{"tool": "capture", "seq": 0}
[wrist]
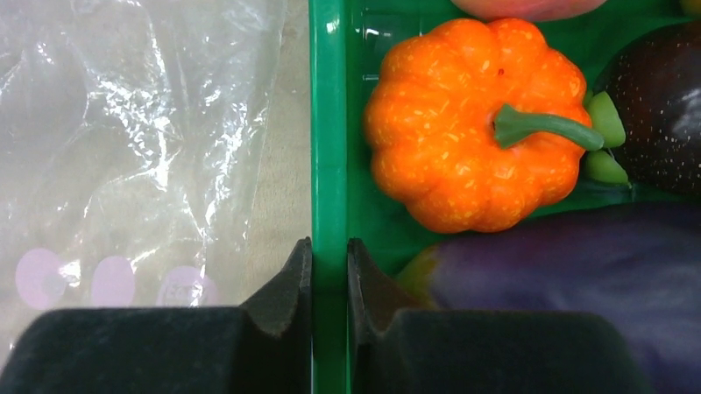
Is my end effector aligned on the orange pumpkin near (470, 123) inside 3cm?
No.

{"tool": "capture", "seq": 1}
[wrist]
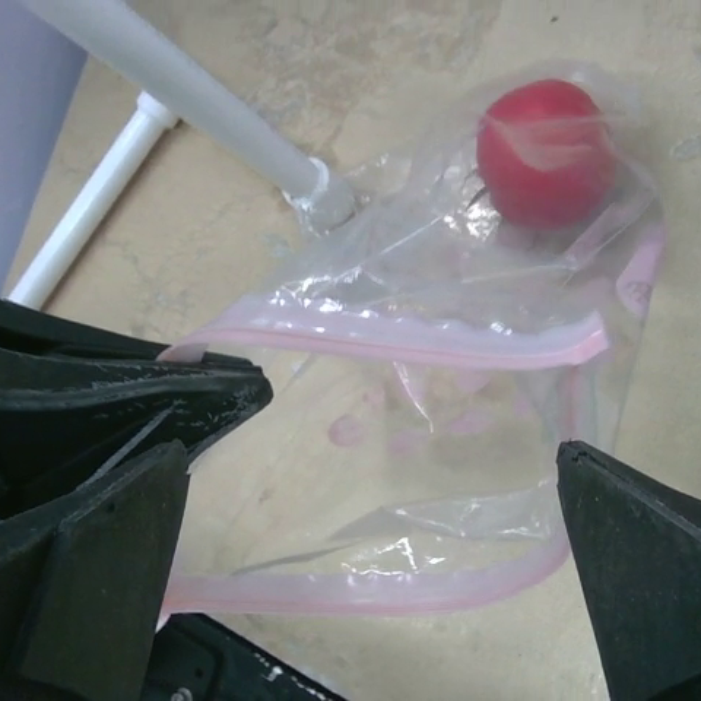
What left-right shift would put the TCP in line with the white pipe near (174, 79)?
9.1cm left.

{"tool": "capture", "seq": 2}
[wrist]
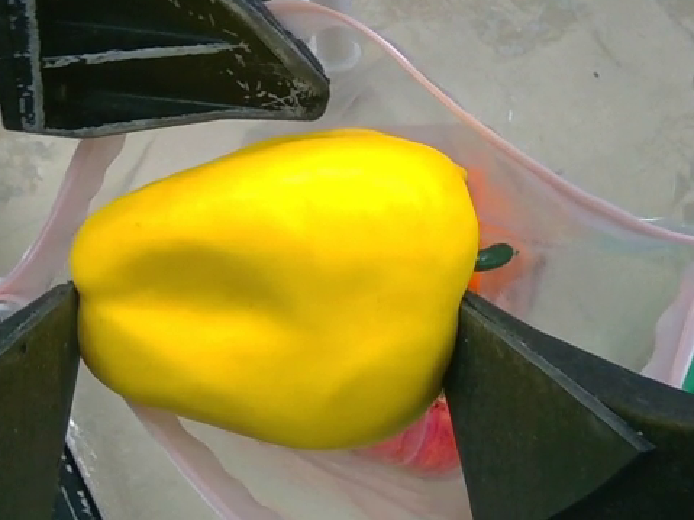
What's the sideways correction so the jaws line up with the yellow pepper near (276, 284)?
0.3cm right.

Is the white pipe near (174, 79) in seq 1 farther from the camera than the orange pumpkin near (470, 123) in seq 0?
Yes.

